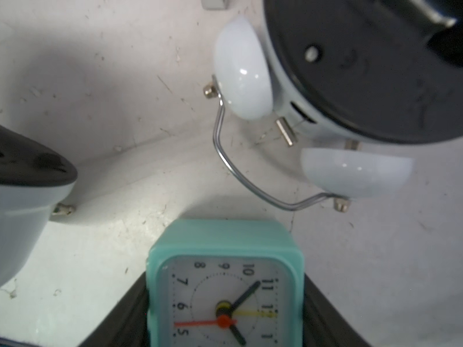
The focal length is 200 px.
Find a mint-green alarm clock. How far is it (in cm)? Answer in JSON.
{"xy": [226, 269], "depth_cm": 7.1}
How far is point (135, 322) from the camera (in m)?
0.061
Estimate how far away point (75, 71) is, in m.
0.108
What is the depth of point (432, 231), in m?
0.099
